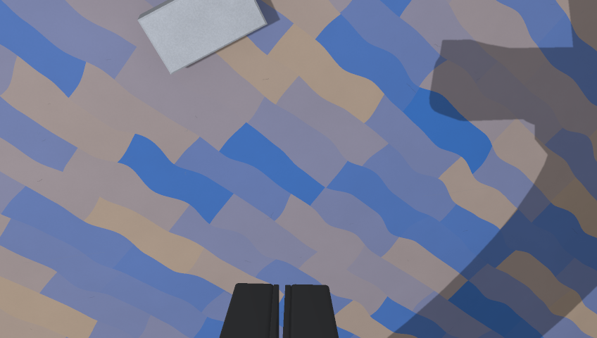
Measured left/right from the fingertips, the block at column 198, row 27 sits 0.053 meters to the left.
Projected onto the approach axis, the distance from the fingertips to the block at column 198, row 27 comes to 0.216 meters.
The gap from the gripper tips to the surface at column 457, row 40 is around 0.282 meters.
